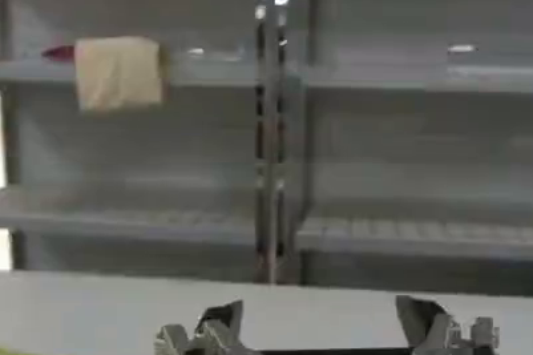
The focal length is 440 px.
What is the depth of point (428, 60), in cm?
128.4
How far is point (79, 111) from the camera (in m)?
1.40
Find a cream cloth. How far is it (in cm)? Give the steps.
Position in the image: (117, 63)
Endpoints: (116, 37), (121, 108)
Size in pixels = sqrt((121 - 116)**2 + (108 - 37)**2) = 71 px
Real size ~ 15.8 cm
Distance from the camera = focal length * real size / size in pixels = 440 * 15.8 / 71 = 97.9 cm
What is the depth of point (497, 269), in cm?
136.2
